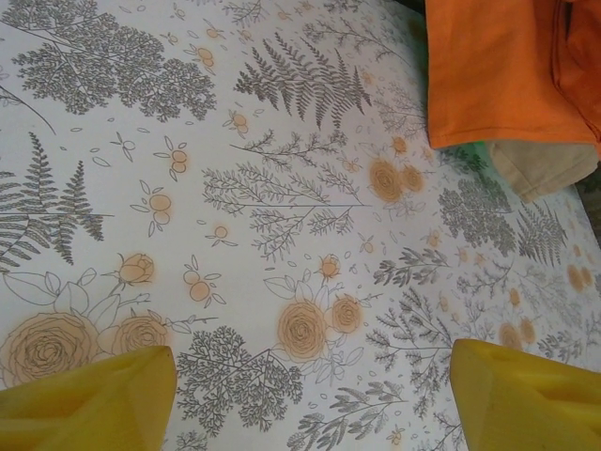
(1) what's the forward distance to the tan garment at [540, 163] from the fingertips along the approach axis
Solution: ~0.312 metres
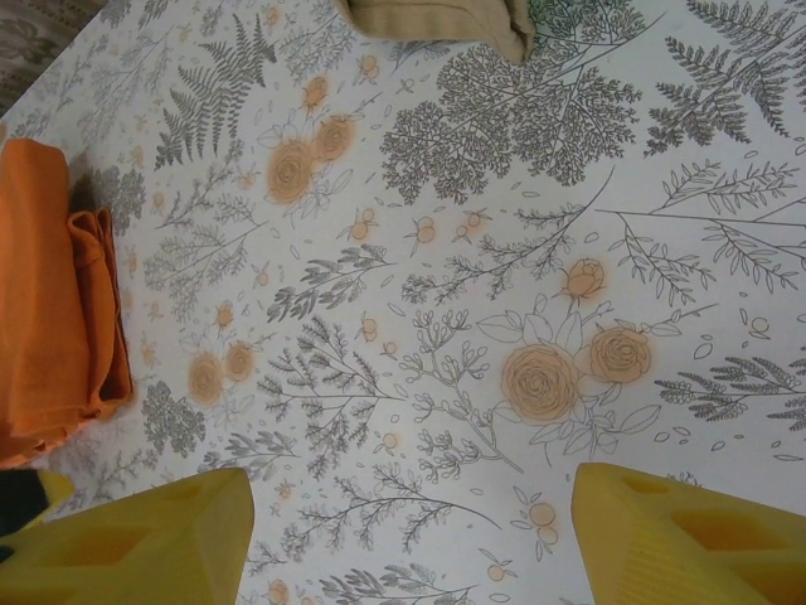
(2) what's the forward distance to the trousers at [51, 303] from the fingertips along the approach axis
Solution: ~0.305 metres
